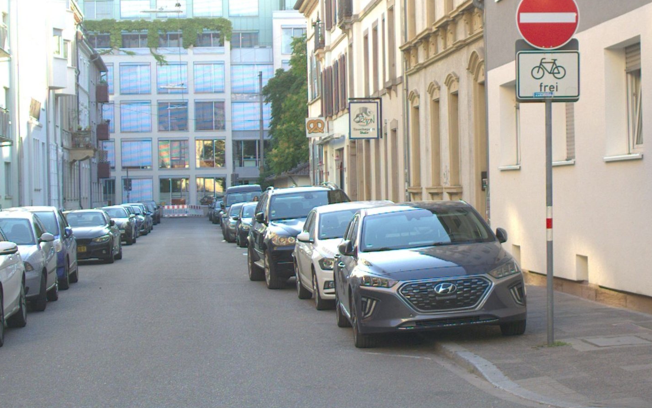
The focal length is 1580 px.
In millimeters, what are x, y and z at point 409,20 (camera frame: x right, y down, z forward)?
(2033, -4431, 38311)

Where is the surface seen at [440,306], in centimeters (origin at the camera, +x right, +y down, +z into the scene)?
(113, 101, 1560)

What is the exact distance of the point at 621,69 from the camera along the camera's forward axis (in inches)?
752

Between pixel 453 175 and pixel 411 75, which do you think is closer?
pixel 453 175

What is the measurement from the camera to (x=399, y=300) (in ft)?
51.9

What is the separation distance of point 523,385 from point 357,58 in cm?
4000

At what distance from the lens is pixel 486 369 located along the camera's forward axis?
14.1 meters

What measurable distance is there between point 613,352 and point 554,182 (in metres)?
8.42

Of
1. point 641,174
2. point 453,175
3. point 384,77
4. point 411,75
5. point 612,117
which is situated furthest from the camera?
point 384,77

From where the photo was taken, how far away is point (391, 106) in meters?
42.8

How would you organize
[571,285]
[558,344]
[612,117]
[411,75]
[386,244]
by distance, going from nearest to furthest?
[558,344], [386,244], [612,117], [571,285], [411,75]

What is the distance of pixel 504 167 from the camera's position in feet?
86.9

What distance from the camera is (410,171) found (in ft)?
130

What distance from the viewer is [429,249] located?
16.4m

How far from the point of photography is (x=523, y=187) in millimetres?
24981

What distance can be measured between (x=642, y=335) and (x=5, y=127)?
34.7 m

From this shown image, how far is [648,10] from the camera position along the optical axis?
1783 centimetres

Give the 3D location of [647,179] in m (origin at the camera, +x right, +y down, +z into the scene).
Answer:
(3.65, -0.28, 18.01)

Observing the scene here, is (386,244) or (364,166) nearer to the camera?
(386,244)

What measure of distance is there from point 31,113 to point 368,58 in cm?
1701

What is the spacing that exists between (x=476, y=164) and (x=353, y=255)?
11822mm

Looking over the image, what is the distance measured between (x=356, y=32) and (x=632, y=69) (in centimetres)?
3434

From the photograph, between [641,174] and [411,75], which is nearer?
[641,174]
